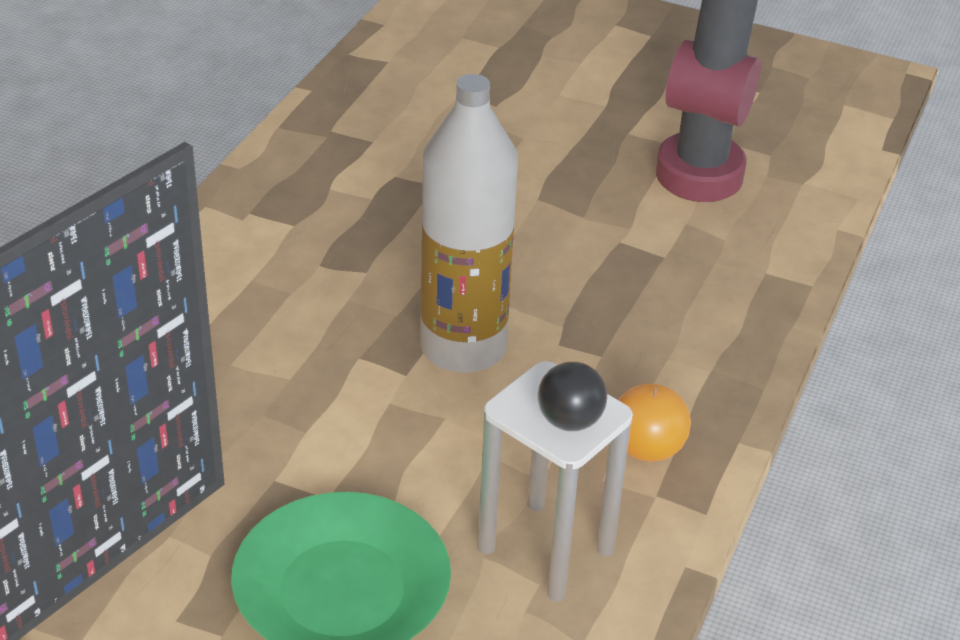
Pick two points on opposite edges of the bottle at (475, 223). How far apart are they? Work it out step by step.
True span ≈ 8.5 cm
Edges: (422, 222), (513, 224)
Span in the image = √((513 - 422)² + (224 - 222)²) = 91 px
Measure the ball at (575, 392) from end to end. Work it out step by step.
True span ≈ 5.5 cm
Edges: (548, 421), (596, 372)
Span in the image = √((596 - 548)² + (421 - 372)²) = 69 px
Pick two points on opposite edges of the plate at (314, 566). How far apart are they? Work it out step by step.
True span ≈ 18.6 cm
Edges: (233, 566), (450, 566)
Span in the image = 450 - 233 = 217 px
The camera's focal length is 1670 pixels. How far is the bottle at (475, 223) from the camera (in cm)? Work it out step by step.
Depth = focal length × true span / span in the image = 1670 × 8.5 / 91 = 156.0 cm
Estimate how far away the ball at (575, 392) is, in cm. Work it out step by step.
Depth = focal length × true span / span in the image = 1670 × 5.5 / 69 = 133.1 cm
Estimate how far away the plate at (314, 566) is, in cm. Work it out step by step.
Depth = focal length × true span / span in the image = 1670 × 18.6 / 217 = 143.1 cm
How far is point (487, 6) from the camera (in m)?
2.203
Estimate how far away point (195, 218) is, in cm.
119.6
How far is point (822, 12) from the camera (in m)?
3.461
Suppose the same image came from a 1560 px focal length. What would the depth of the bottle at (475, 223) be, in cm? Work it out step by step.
Depth = focal length × true span / span in the image = 1560 × 8.5 / 91 = 145.7 cm
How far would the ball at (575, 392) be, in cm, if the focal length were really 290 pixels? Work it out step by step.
Depth = focal length × true span / span in the image = 290 × 5.5 / 69 = 23.1 cm
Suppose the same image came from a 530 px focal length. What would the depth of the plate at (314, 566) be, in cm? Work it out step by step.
Depth = focal length × true span / span in the image = 530 × 18.6 / 217 = 45.4 cm
